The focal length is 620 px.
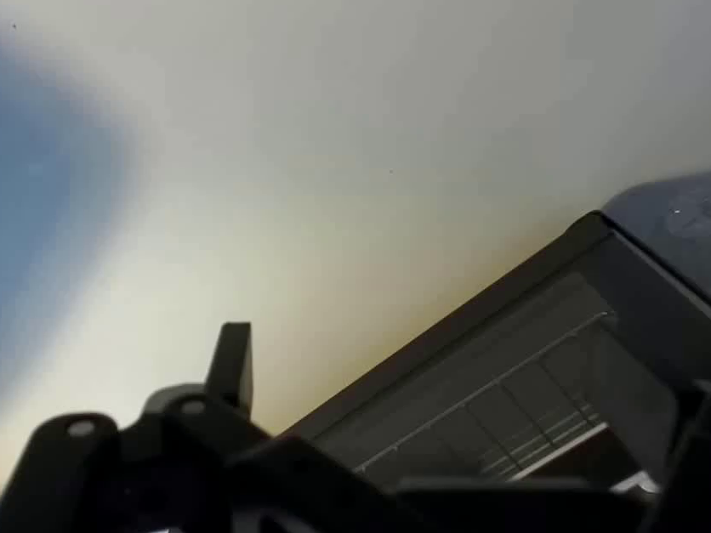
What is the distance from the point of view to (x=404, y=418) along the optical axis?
0.384 m

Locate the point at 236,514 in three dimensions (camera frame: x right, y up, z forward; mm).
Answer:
(-19, -38, 95)

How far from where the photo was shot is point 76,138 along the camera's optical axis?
37.2 cm

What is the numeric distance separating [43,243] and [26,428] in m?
0.157

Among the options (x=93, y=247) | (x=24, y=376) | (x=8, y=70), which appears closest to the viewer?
(x=8, y=70)

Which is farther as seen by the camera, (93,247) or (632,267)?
(93,247)

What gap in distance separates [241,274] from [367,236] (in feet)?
0.290

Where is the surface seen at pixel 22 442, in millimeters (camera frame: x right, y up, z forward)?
(-256, -136, 459)

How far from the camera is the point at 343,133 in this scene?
0.381 m

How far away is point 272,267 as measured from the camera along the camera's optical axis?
41.5 cm

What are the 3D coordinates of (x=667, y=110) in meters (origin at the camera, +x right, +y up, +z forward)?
(0.183, 0.092, 0.387)

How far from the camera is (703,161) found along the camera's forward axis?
1.316 feet

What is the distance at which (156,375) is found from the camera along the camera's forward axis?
44.3 centimetres

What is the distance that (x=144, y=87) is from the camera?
36.3 cm

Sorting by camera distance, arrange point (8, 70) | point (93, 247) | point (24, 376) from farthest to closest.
point (24, 376)
point (93, 247)
point (8, 70)

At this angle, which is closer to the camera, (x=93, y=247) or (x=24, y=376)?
(x=93, y=247)

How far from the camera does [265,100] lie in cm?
37.0

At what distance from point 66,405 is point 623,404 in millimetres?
416

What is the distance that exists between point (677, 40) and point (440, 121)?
0.137 metres

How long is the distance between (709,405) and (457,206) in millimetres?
291

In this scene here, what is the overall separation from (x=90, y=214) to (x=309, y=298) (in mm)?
154

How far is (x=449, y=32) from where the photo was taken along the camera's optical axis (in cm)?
36.2

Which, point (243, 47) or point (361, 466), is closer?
point (243, 47)
